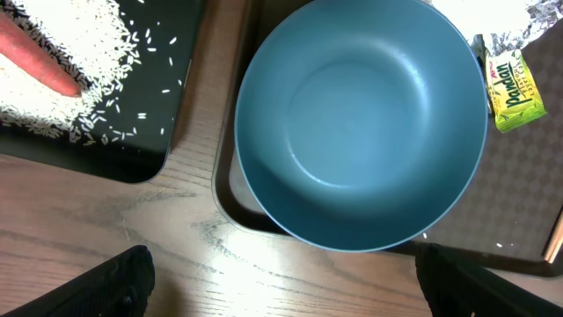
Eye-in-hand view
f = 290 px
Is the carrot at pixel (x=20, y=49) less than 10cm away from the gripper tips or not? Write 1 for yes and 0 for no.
0
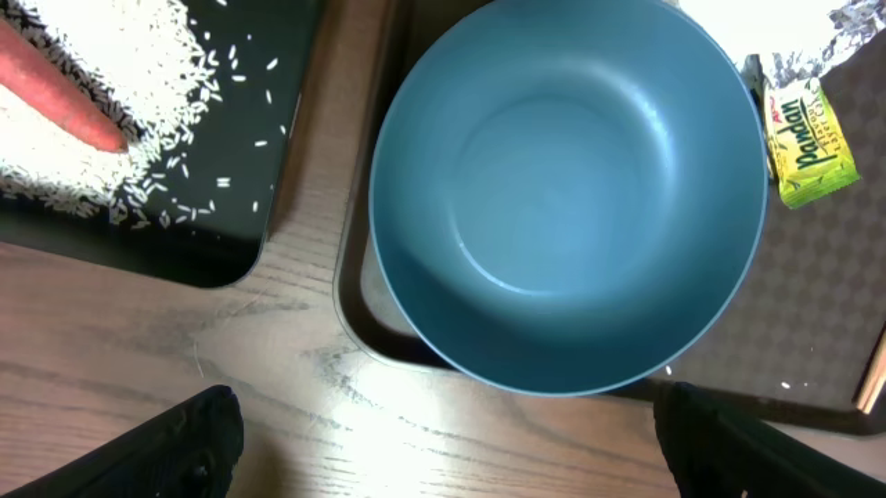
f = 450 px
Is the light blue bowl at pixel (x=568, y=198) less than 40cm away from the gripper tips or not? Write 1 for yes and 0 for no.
1
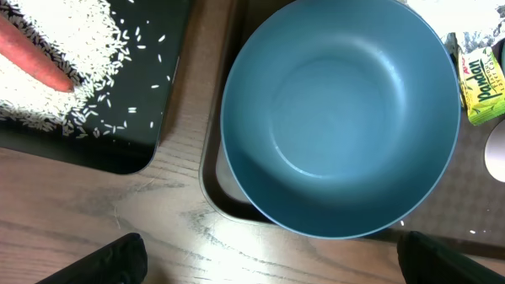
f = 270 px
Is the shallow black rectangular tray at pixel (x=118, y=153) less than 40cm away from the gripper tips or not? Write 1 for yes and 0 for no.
1
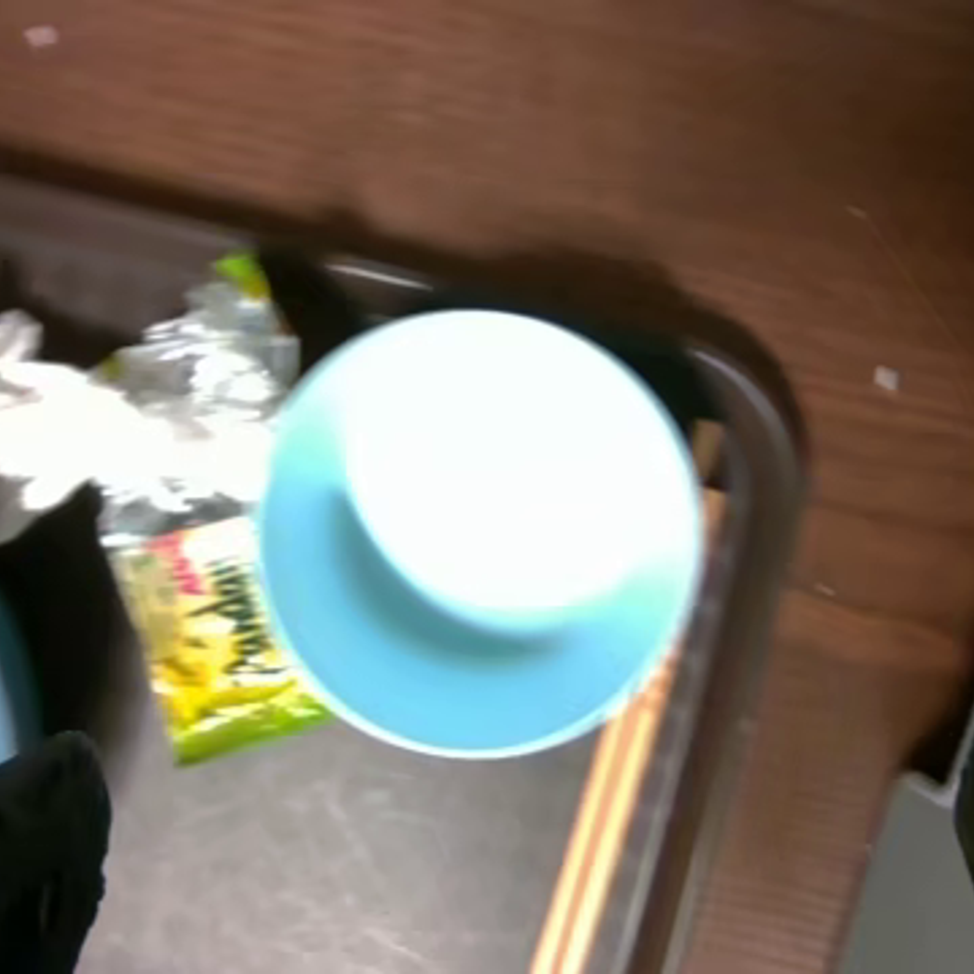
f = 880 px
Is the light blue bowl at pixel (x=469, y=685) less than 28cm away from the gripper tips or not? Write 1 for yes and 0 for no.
1
